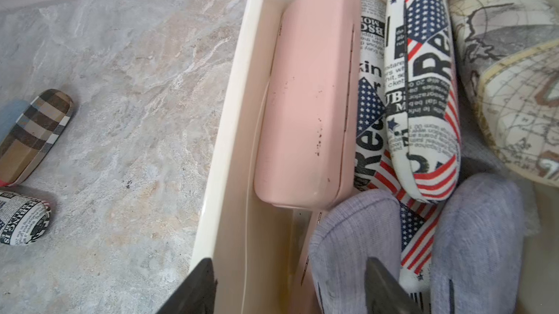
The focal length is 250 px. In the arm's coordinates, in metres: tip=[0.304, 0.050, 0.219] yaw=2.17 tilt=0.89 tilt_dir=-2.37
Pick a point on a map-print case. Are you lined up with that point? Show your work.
Map-print case: pixel (547, 92)
Going straight down, the gripper lands at: (304, 260)
Offset right in the picture ≈ 0.131 m
Offset up in the picture ≈ 0.076 m
Picture right, in the arm's axes = (cos(yaw), sin(yaw)) = (cos(2.17), sin(2.17)) = (-0.564, 0.826)
Picture up, in the arm's axes = (-sin(yaw), cos(yaw)) = (-0.826, -0.564)
Move = offset right · picture right + offset up · picture up = 0.131 · (-0.564, 0.826) + 0.076 · (-0.826, -0.564) = (-0.137, 0.065) m
Goal = tip + move = (0.304, 0.050) + (-0.137, 0.065) = (0.167, 0.115) m
Length of the move = √((-0.137)² + 0.065²) = 0.152 m
Lined up (within 0.02 m)? 0.152 ≥ 0.02, so no
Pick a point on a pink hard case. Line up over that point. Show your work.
Pink hard case: pixel (310, 92)
Going straight down, the gripper lands at: (304, 260)
Offset right in the picture ≈ 0.008 m
Offset up in the picture ≈ 0.093 m
Picture right, in the arm's axes = (cos(yaw), sin(yaw)) = (cos(2.17), sin(2.17)) = (-0.564, 0.826)
Picture up, in the arm's axes = (-sin(yaw), cos(yaw)) = (-0.826, -0.564)
Move = offset right · picture right + offset up · picture up = 0.008 · (-0.564, 0.826) + 0.093 · (-0.826, -0.564) = (-0.081, -0.046) m
Goal = tip + move = (0.304, 0.050) + (-0.081, -0.046) = (0.223, 0.004) m
Length of the move = √((-0.081)² + (-0.046)²) = 0.093 m
Lined up before the move (within 0.02 m)? 0.093 ≥ 0.02, so no
